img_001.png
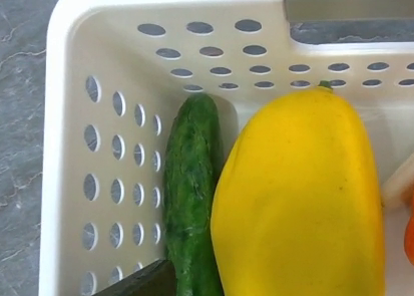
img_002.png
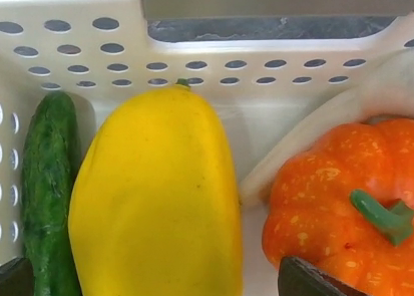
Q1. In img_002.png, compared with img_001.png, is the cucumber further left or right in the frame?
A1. Left.

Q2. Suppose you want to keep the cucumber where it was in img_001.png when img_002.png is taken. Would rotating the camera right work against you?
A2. Yes.

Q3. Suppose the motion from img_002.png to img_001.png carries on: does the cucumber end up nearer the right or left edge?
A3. Right.

